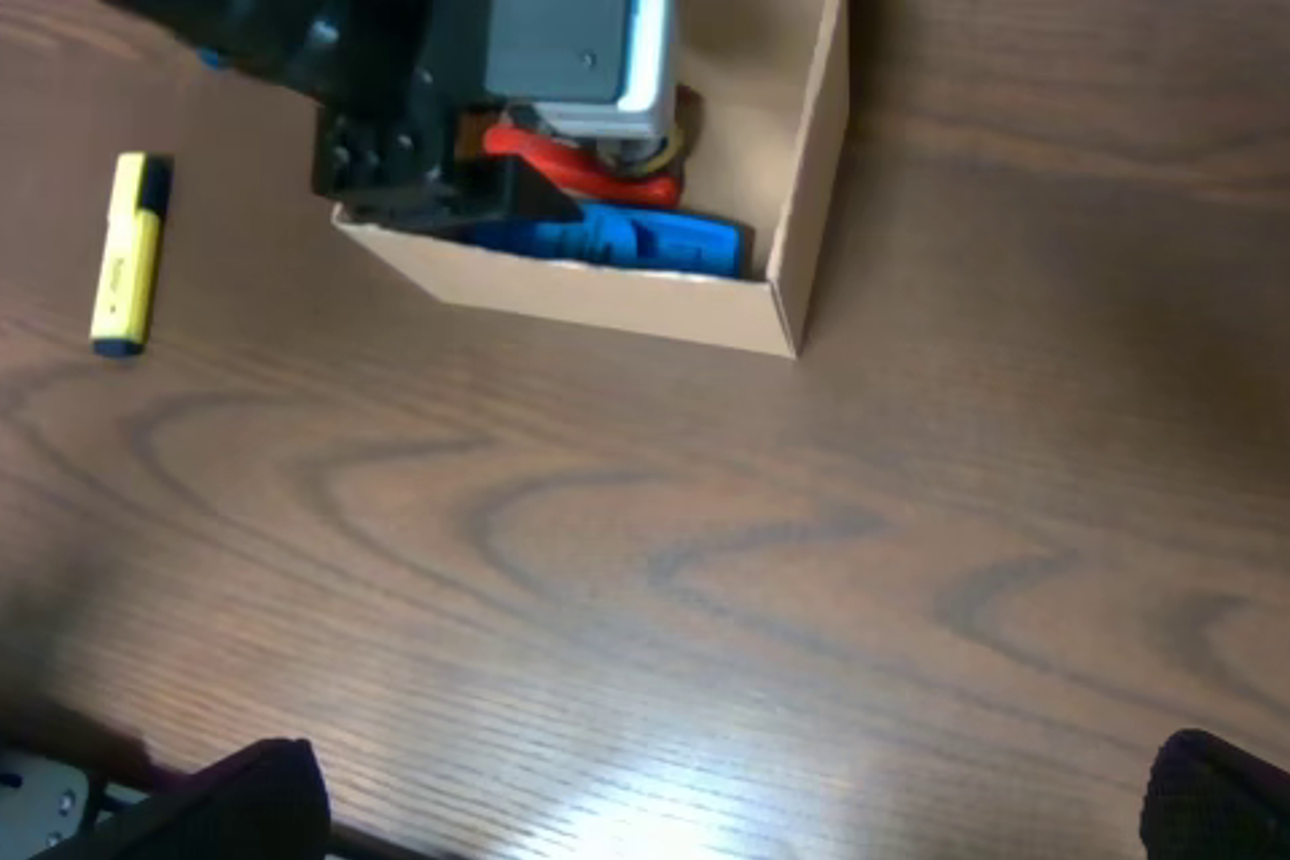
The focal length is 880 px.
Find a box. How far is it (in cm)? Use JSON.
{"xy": [761, 44], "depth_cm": 44.9}
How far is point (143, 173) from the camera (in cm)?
48.2
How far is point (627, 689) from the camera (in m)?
0.410
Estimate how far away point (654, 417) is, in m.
0.428
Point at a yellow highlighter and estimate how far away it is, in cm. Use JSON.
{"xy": [146, 173], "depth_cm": 48.3}
